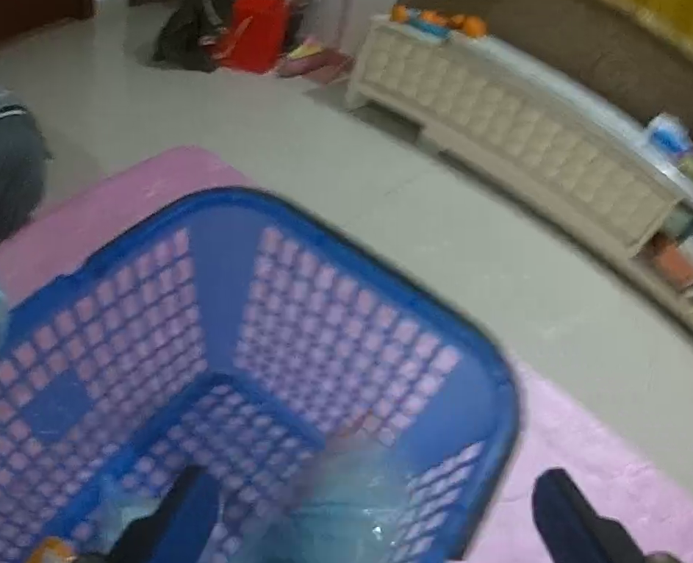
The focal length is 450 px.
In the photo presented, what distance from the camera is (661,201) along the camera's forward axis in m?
1.086

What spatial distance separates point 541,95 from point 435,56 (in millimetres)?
345

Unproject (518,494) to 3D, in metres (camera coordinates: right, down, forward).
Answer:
(0.117, 0.142, 0.266)

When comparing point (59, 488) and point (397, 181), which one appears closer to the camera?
point (59, 488)

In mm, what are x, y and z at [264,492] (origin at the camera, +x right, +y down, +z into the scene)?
(-48, 118, 234)

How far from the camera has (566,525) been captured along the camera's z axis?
7.9cm

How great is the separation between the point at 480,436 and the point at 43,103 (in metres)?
1.777

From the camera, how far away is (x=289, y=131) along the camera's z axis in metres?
1.365

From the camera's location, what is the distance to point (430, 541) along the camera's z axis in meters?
0.124

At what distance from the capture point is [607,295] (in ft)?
3.919

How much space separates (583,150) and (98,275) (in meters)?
1.336

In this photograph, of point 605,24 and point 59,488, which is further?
point 605,24

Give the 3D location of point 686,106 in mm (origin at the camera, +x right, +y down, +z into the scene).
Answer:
(1133, -660, 1138)

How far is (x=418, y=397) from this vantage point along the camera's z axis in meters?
0.210

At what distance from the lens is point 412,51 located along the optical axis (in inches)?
51.14

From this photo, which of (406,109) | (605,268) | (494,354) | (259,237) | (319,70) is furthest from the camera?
(319,70)

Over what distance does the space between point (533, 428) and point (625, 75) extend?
1.498 m

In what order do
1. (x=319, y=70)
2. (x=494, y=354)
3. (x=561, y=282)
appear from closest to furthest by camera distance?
(x=494, y=354) < (x=561, y=282) < (x=319, y=70)

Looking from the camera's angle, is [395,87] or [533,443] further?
[395,87]

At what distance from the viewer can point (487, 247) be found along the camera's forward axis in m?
1.183

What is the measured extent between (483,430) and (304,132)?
1.336m

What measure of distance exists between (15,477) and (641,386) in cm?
126.5

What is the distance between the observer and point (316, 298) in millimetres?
219
